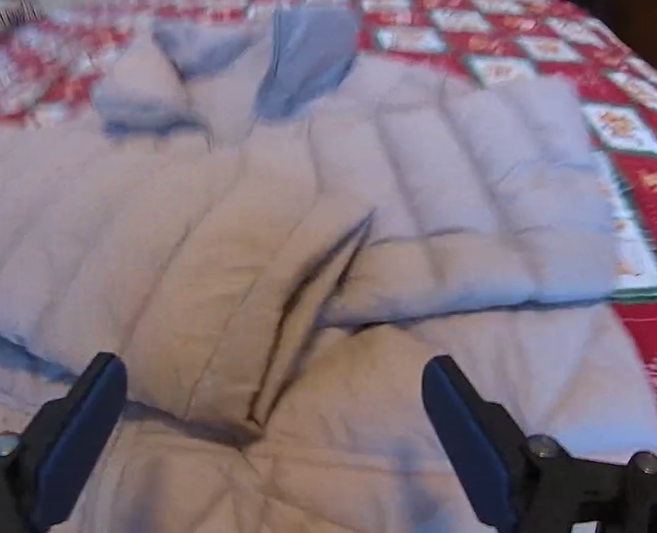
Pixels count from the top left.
Question: I'd like the distance from the camera to the surface at <183, 63>. Tell me briefly.
Answer: Looks like 14.2 in.

Question: Depth estimate for the surface at <33, 57>, please. Tell me briefly.
Answer: Depth: 25.7 in.

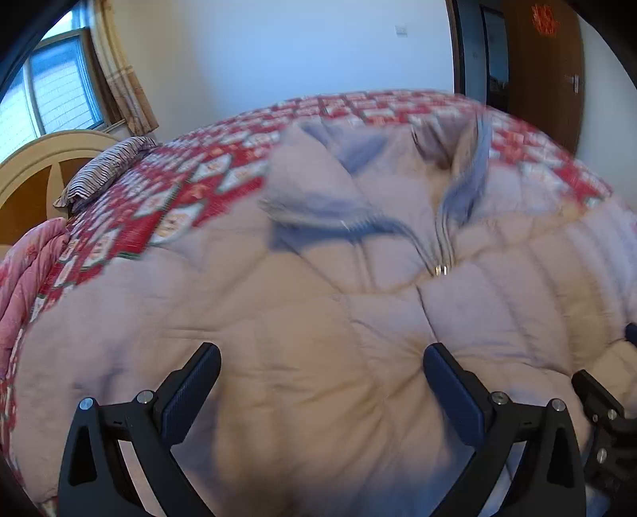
Question: I'd like the distance from the camera to the surface at <250, 428>. Tell me briefly.
Answer: Looks like 3.3 in.

Question: Depth estimate for the surface at <435, 324>, please. Tell me briefly.
Answer: Depth: 4.5 in.

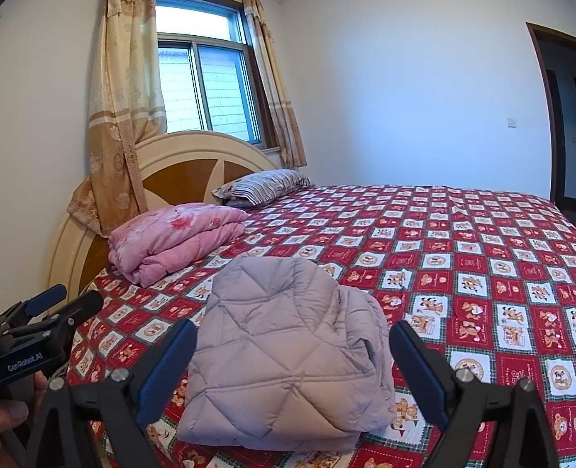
Question: I'd like the distance from the camera to the surface at <381, 143>. Tell me briefly.
Answer: Looks like 83.1 in.

Question: Depth estimate for the surface at <329, 154>, please. Tell me briefly.
Answer: Depth: 93.6 in.

